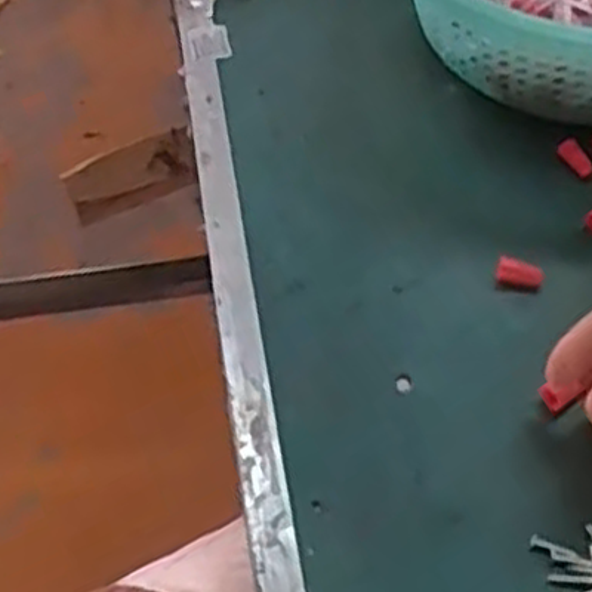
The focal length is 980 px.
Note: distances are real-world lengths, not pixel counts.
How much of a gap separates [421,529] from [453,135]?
22.9 cm

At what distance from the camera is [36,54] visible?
5.443 feet

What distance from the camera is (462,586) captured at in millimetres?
435

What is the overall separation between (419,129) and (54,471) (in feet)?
2.793

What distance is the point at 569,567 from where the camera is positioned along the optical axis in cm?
43.3

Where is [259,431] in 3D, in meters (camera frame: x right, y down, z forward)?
(-0.017, 0.062, 0.480)

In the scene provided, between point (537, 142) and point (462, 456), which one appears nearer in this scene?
point (462, 456)

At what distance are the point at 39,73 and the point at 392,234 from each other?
1.254m

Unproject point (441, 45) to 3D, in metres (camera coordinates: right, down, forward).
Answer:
(0.087, -0.149, 0.570)

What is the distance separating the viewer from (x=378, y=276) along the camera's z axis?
0.520 metres

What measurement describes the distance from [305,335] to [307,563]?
0.110 m

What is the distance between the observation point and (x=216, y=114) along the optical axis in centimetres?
58.9

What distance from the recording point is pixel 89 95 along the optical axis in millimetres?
1587

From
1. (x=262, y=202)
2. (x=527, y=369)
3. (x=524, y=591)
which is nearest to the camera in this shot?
(x=524, y=591)

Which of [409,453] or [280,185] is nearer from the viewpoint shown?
[409,453]

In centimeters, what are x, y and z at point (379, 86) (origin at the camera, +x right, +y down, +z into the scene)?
(5.1, -12.7, 58.6)

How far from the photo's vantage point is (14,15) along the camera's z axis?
172.2 centimetres

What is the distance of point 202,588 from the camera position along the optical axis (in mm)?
488

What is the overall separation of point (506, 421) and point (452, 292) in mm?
75

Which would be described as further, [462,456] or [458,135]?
[458,135]

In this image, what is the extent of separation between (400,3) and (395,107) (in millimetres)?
92

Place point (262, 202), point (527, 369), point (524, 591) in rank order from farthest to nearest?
1. point (262, 202)
2. point (527, 369)
3. point (524, 591)

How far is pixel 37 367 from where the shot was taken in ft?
4.249
